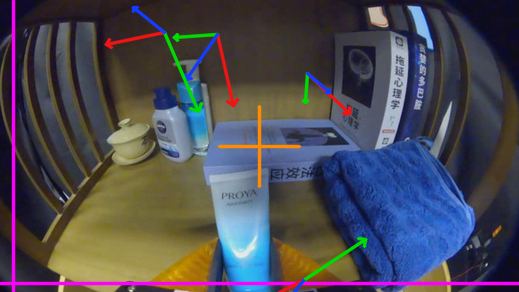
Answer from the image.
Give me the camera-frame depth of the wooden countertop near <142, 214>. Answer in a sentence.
Measured from the camera, the wooden countertop near <142, 214> is 196 millimeters away.
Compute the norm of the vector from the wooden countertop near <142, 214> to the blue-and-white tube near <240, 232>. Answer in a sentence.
distance from the wooden countertop near <142, 214> to the blue-and-white tube near <240, 232> is roughly 159 millimeters
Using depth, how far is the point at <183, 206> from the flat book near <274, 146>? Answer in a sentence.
Taking depth into account, the point at <183, 206> and the flat book near <274, 146> are 157 millimeters apart.
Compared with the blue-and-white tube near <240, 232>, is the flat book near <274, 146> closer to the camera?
nope
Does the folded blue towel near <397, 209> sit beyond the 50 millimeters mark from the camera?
yep
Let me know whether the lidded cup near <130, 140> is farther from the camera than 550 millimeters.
nope
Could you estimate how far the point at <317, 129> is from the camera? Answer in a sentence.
Looking through the camera, the point at <317, 129> is about 346 millimeters away.
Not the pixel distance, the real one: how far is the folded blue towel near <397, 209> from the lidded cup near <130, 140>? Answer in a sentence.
The distance separating the folded blue towel near <397, 209> and the lidded cup near <130, 140> is roughly 362 millimeters.
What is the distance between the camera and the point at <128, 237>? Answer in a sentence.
The range from the camera to the point at <128, 237> is 162 millimeters.
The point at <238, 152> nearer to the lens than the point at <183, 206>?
nope
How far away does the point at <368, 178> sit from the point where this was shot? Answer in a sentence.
The image puts the point at <368, 178> at a depth of 160 millimeters.
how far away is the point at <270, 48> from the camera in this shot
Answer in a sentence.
As far as I can tell, the point at <270, 48> is 315 millimeters from the camera.
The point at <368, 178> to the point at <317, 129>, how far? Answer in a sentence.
The vector from the point at <368, 178> to the point at <317, 129> has a length of 198 millimeters.
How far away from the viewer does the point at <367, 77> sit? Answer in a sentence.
The camera sees the point at <367, 77> at a depth of 242 millimeters.
